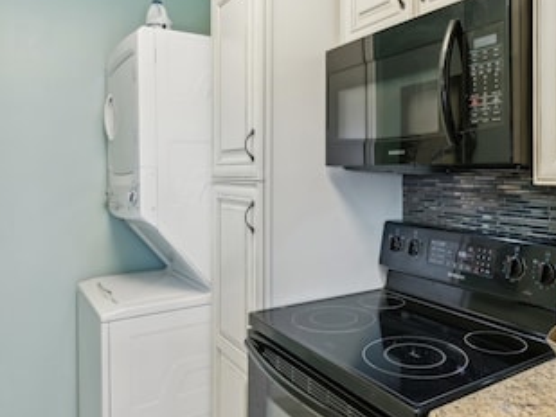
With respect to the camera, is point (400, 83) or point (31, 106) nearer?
point (400, 83)

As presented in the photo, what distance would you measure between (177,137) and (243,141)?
1.47 feet

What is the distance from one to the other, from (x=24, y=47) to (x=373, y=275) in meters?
1.98

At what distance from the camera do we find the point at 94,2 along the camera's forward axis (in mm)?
2594

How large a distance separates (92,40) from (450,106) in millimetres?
2095

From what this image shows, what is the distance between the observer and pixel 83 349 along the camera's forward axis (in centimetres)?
241

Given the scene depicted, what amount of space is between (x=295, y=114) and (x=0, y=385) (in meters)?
1.97

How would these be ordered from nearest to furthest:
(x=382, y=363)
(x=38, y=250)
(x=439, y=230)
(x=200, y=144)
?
(x=382, y=363) → (x=439, y=230) → (x=200, y=144) → (x=38, y=250)

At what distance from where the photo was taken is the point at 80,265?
8.70ft

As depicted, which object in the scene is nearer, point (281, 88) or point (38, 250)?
point (281, 88)

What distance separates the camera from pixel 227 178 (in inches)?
76.1

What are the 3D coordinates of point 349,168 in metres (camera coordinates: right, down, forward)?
(0.25, -0.14, 1.59)

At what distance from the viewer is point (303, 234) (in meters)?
1.71

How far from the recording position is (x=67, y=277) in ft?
8.64

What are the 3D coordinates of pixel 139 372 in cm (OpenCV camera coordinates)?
(-51, 62, 202)

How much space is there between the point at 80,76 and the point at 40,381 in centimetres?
152

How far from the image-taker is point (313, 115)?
67.2 inches

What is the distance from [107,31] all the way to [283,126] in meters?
1.48

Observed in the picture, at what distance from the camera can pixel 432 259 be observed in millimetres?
1616

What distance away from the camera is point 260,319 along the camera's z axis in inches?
62.8

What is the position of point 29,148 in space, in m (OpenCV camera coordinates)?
(-1.17, -0.30, 2.53)

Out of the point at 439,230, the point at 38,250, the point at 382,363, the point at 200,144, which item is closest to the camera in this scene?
the point at 382,363
